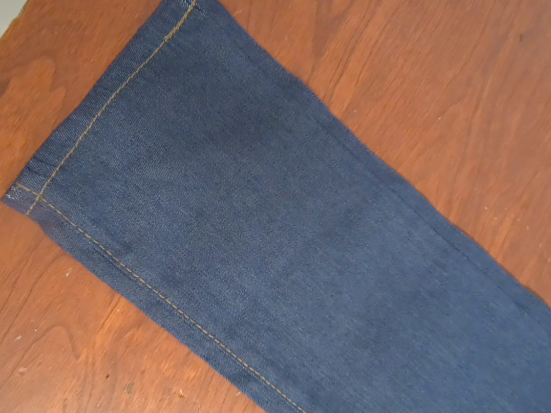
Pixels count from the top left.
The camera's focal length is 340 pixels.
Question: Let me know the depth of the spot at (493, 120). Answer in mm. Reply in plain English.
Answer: The depth of the spot at (493, 120) is 285 millimetres.

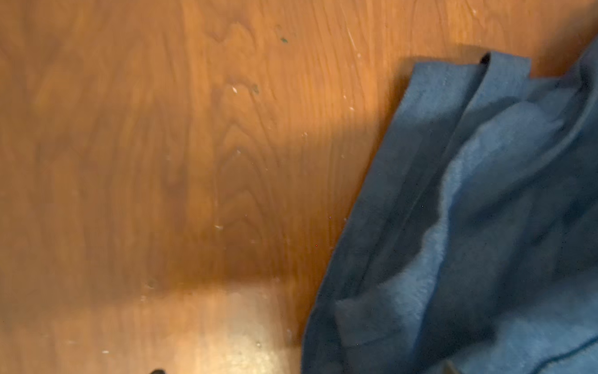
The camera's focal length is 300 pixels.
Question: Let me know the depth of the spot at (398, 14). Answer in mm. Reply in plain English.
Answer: The depth of the spot at (398, 14) is 209 millimetres.

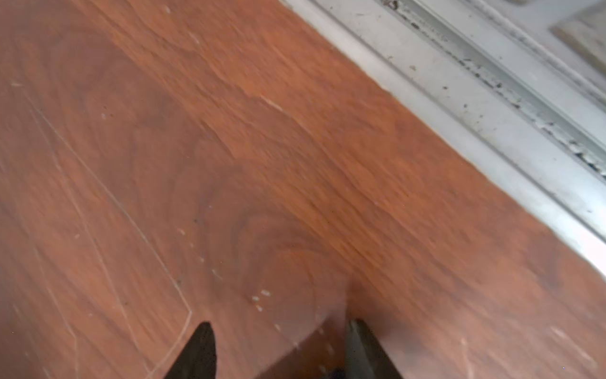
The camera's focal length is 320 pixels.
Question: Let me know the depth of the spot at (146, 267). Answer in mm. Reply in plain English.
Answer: The depth of the spot at (146, 267) is 111 millimetres.

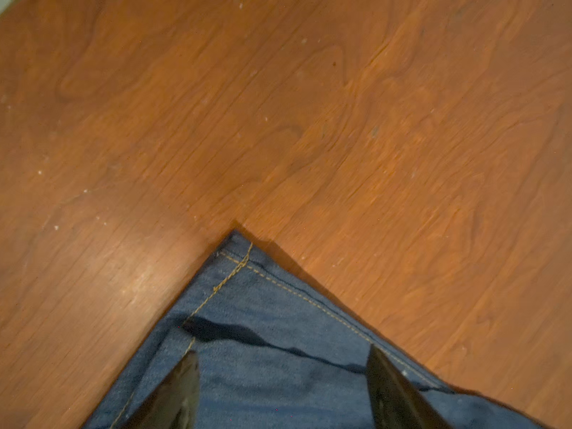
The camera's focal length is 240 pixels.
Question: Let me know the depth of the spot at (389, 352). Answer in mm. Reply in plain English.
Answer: The depth of the spot at (389, 352) is 193 millimetres.

